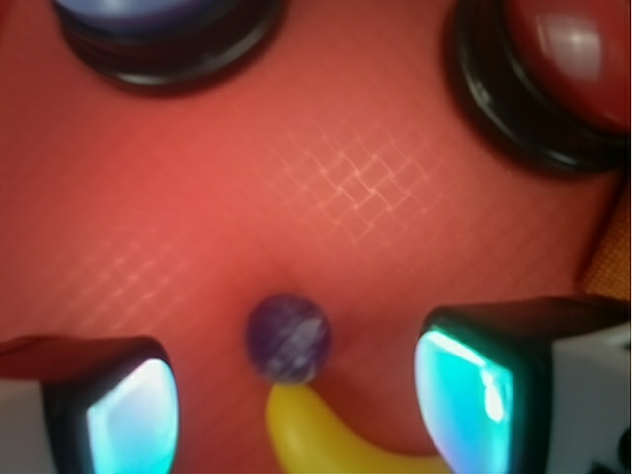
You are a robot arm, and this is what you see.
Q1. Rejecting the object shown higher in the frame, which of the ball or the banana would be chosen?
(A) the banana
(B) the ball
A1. (A)

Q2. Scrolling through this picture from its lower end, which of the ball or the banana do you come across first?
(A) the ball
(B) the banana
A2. (B)

